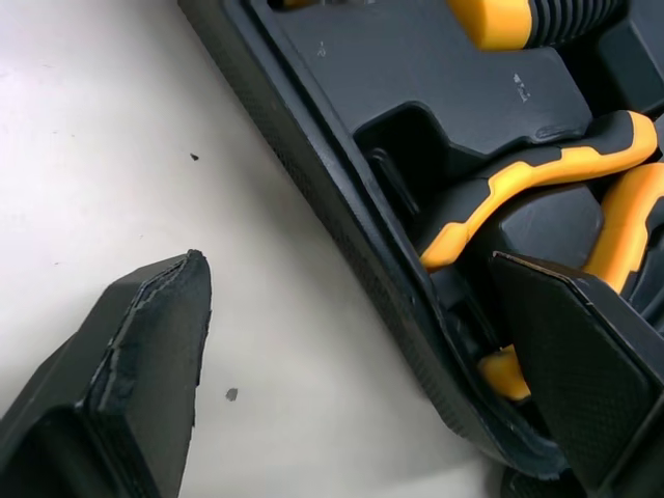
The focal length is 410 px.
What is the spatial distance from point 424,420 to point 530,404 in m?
0.033

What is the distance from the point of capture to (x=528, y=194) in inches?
4.33

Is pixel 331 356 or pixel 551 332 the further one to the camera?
pixel 331 356

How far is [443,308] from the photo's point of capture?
0.091 metres

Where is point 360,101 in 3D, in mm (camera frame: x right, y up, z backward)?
(6, 33, -92)

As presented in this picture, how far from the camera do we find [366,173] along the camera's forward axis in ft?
0.288

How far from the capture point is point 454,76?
0.106m

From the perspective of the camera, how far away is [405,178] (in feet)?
0.367

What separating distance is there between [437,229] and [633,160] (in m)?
0.071

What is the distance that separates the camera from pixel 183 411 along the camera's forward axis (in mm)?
76

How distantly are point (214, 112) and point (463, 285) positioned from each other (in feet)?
0.268

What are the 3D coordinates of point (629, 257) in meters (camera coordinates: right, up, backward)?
(0.078, -0.003, -0.106)

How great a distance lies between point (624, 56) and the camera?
13.5 centimetres

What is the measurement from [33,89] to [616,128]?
0.164 metres

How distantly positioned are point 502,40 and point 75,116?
0.394 ft

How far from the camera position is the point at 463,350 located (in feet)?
0.298

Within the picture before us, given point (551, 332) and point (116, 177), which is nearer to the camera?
point (551, 332)

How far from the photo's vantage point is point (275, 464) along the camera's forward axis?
103 millimetres

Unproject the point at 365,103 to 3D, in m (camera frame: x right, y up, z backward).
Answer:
(0.008, 0.033, -0.093)

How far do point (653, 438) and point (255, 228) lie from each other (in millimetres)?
91
